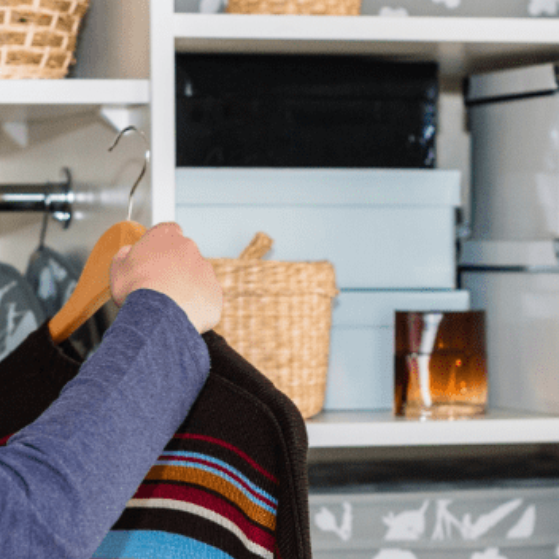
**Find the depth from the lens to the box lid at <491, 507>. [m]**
1.96 metres.

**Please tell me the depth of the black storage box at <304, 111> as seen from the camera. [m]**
1.95 metres.

